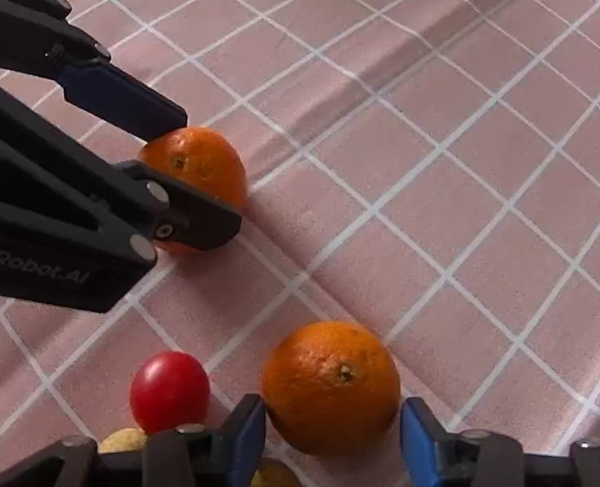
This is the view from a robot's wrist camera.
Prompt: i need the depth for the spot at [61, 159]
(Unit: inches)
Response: 4.2 inches

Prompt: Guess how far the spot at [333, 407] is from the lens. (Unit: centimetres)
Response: 13.8 centimetres

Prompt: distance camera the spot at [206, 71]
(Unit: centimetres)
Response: 23.9 centimetres

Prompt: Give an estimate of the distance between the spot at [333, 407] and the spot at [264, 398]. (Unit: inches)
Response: 0.8 inches

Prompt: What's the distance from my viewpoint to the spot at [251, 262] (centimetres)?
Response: 20.0 centimetres

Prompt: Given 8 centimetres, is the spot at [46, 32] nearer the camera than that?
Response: no

